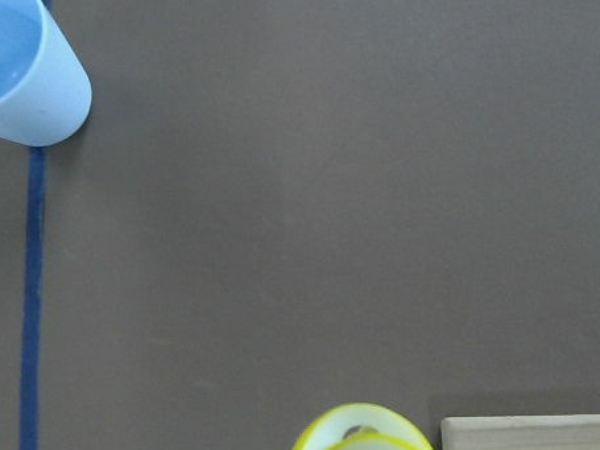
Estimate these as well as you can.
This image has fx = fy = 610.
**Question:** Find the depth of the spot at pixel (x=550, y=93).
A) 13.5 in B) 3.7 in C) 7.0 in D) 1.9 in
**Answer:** A)

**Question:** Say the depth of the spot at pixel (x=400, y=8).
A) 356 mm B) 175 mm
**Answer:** A)

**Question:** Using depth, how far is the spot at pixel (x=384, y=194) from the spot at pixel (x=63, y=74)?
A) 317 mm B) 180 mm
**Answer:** B)

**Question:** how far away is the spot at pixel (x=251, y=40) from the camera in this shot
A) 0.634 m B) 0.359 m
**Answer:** B)

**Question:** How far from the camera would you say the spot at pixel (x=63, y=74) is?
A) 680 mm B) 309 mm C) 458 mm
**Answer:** B)

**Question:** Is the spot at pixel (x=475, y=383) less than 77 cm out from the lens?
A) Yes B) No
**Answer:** A)

